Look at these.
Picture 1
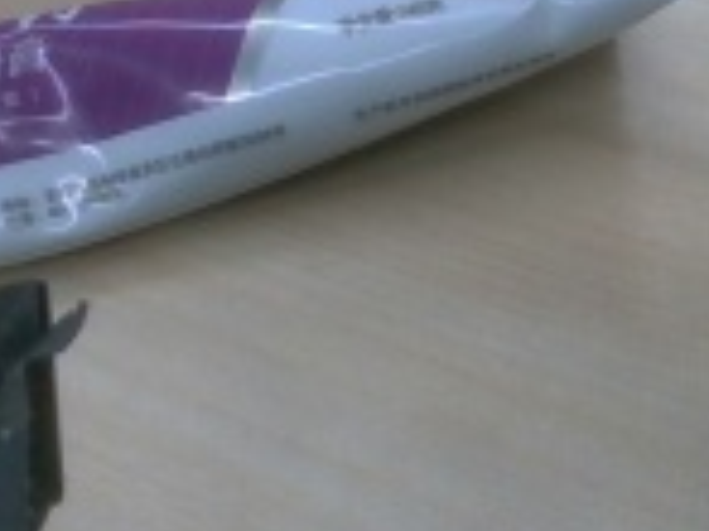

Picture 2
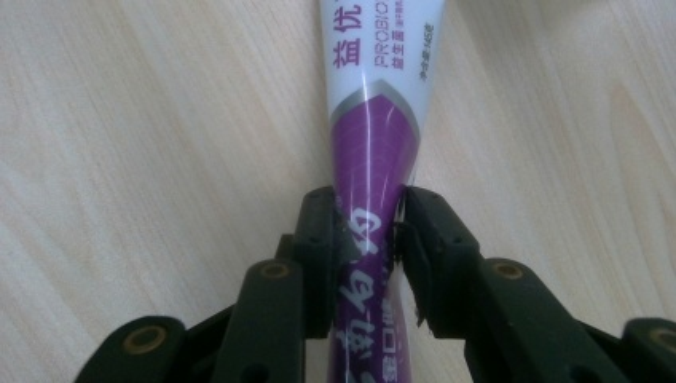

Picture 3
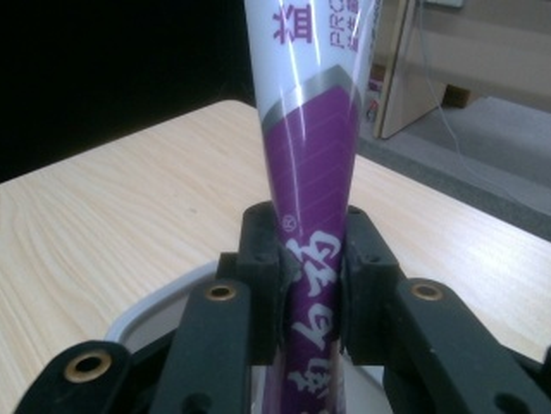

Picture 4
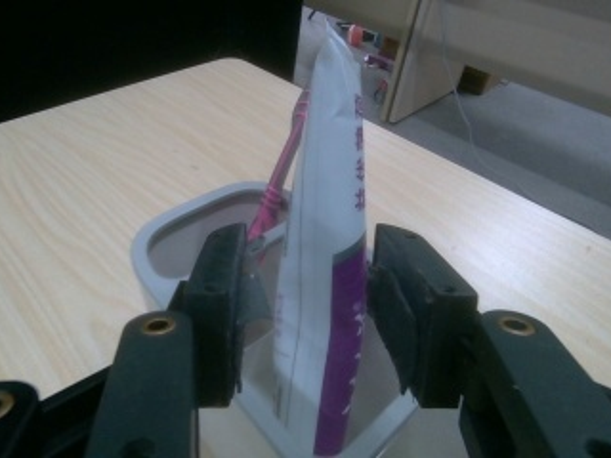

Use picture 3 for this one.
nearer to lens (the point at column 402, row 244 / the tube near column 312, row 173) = The tube near column 312, row 173
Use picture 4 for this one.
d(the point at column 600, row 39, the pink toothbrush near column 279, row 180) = 1457 millimetres
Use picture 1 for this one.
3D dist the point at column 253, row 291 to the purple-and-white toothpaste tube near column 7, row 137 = 45 millimetres
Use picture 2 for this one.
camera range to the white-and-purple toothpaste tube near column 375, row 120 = 84 millimetres
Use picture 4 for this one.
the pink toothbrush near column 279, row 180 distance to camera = 183 millimetres
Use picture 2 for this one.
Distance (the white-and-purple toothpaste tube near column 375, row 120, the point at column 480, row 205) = 65 millimetres
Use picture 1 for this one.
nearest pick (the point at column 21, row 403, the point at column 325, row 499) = The point at column 21, row 403
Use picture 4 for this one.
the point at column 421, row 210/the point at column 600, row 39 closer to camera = The point at column 421, row 210
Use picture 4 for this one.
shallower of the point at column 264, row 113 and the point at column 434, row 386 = The point at column 434, row 386
